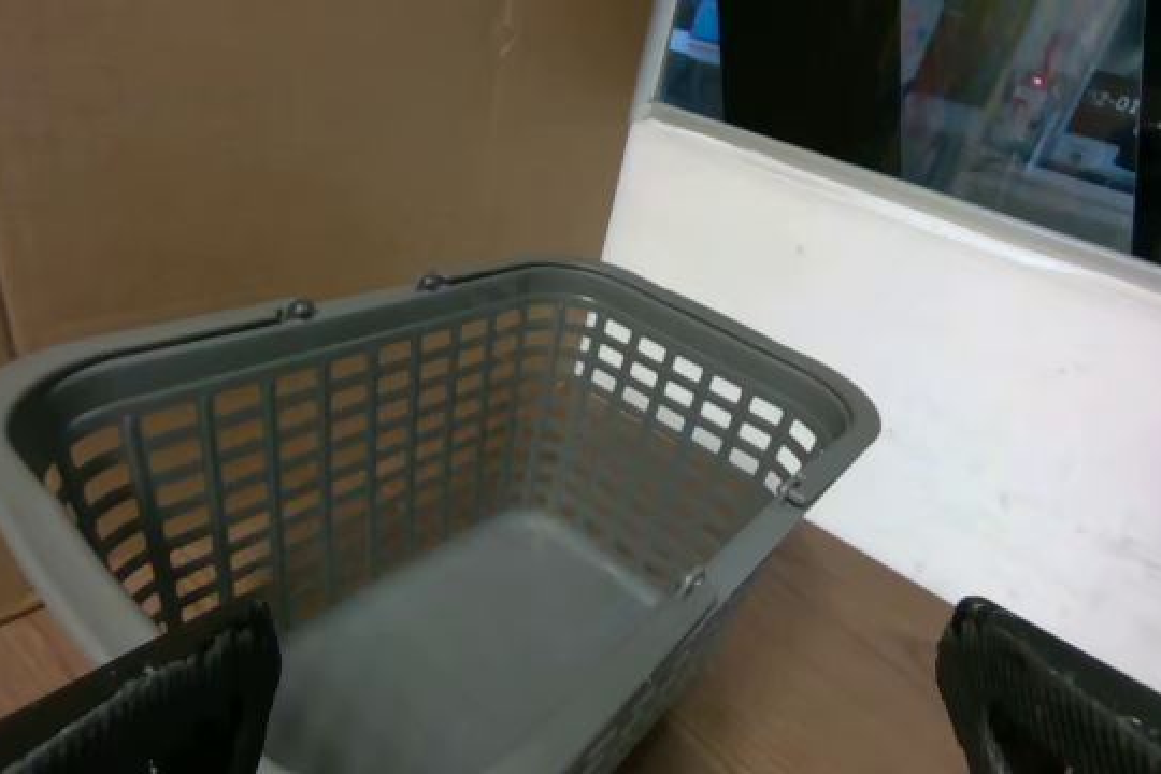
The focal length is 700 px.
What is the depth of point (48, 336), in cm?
43.3
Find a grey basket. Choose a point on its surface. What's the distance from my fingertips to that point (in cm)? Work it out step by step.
Where the fingertips would meet: pixel (598, 635), depth ≈ 9.5 cm
Grey basket: pixel (244, 452), depth ≈ 40.2 cm
Forward = object depth - fingertip depth = 40.2 - 9.5 = 30.7 cm
Right of the fingertips ≈ -20.9 cm
Down from the fingertips ≈ 0.3 cm
Straight-line distance = √(forward² + right² + down²) = √(30.7² + (-20.9)² + 0.3²) = 37.1 cm
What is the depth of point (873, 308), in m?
0.708
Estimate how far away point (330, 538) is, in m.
0.489
